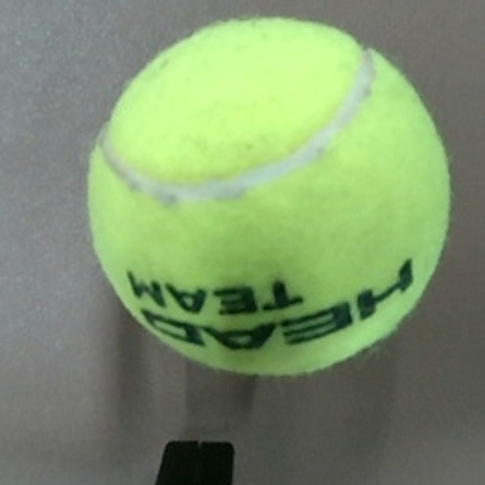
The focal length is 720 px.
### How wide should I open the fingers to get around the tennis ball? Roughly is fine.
6 centimeters

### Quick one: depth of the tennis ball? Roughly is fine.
11 centimeters

